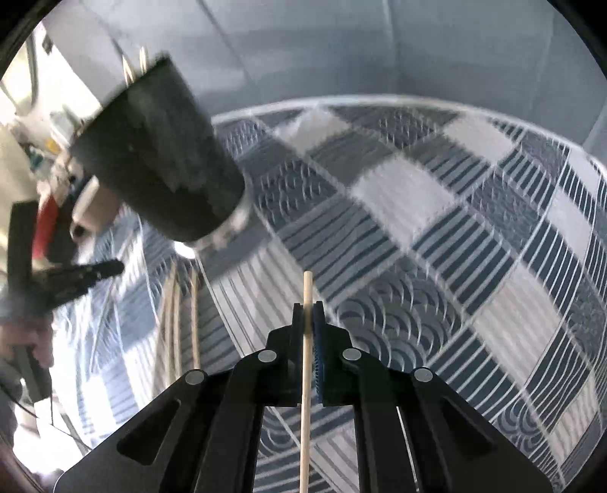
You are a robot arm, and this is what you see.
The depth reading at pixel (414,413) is 2.1 in.
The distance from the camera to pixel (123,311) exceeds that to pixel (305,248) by 1.1 in.
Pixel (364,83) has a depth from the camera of 9.2 in.
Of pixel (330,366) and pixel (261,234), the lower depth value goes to pixel (330,366).
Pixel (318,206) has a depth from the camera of 7.8 in.
